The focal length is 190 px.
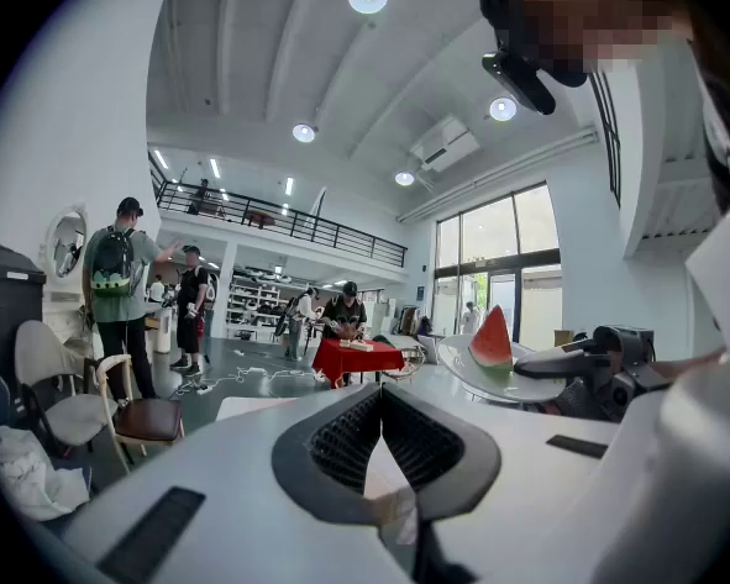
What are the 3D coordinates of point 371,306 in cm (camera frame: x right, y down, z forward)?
(22.4, 54.8, 681.3)

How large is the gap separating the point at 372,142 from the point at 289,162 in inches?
92.54

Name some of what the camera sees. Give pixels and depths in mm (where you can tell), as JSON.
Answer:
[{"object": "plate", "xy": [474, 373]}, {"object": "slice", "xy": [492, 341], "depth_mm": 166}]

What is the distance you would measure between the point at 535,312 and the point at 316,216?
5898 millimetres

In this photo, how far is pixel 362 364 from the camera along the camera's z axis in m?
1.711

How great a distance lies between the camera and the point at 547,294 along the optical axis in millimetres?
2768

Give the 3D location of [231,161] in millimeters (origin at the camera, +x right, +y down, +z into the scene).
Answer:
(-3737, -3583, 3933)

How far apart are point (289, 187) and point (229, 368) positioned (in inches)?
195.15

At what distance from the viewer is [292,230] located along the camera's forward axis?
15.567ft

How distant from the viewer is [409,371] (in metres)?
1.970

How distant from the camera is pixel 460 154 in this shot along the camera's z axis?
11.813ft

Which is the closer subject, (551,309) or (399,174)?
(551,309)

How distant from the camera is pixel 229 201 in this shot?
4081mm

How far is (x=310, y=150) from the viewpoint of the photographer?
4404 mm

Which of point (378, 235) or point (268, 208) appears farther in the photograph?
point (378, 235)

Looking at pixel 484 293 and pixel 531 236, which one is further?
pixel 484 293

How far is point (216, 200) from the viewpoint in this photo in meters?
3.953

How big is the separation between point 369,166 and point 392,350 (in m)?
5.406
